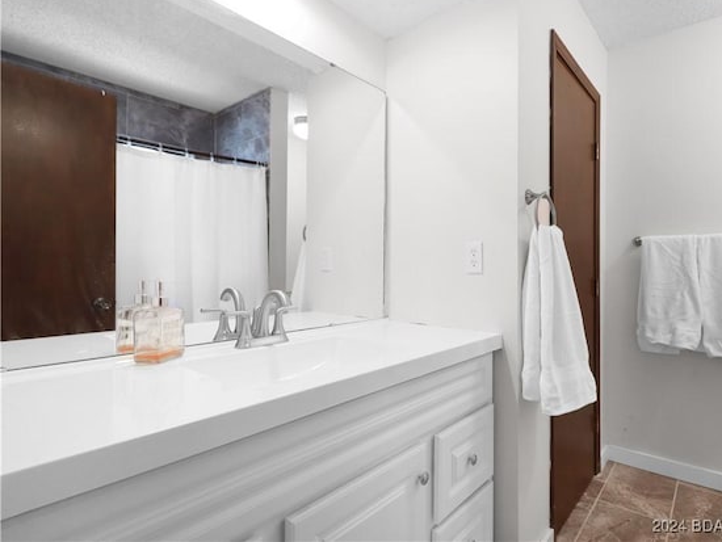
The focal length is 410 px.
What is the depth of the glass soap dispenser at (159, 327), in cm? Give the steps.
Opposite edges: (159, 280), (158, 362)
Actual size ≈ 19.7 cm
Size in pixels = sqrt((159 - 158)^2 + (362 - 280)^2) = 82 px
Distance = focal length * actual size / size in pixels = 410 * 19.7 / 82 = 98.5 cm
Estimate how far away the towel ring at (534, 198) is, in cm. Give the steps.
Opposite edges: (524, 191), (556, 219)
Actual size ≈ 14.7 cm
Size in pixels = sqrt((556 - 524)^2 + (219 - 191)^2) = 43 px
Distance = focal length * actual size / size in pixels = 410 * 14.7 / 43 = 140.2 cm
